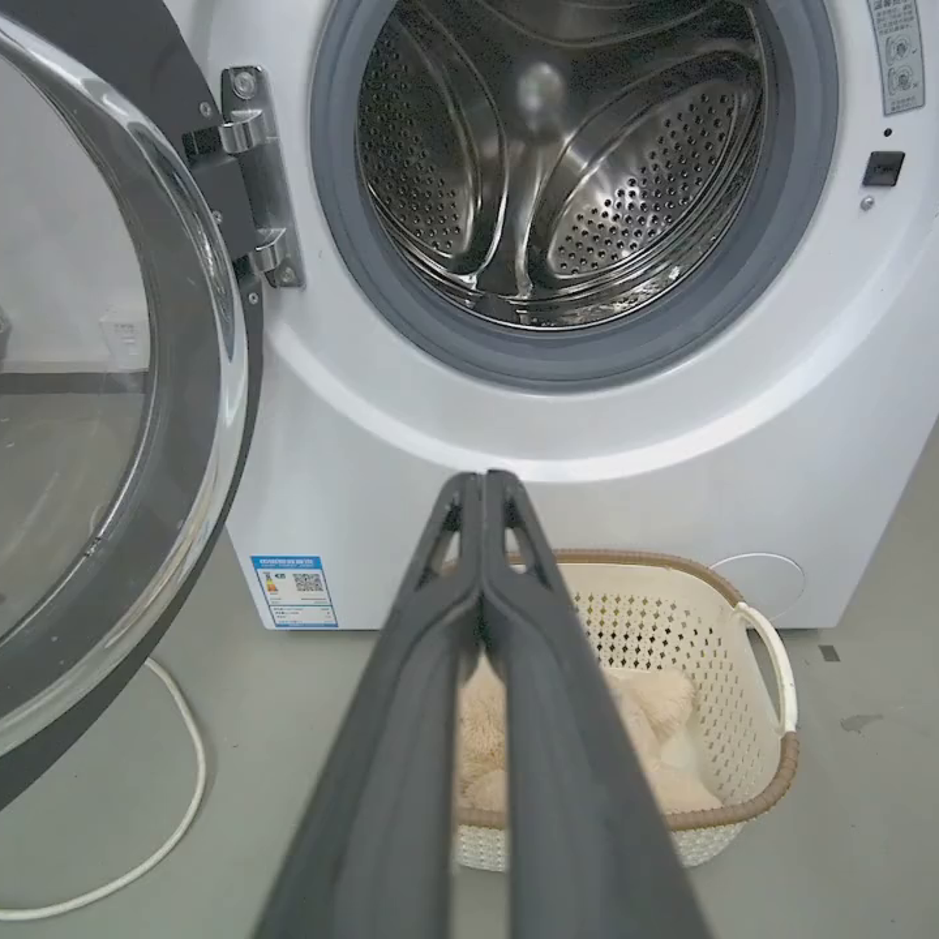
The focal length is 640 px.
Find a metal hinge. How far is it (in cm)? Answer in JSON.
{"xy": [235, 158], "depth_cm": 37.8}
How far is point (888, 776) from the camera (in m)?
0.572
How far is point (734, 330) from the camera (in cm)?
48.4
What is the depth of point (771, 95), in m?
0.399
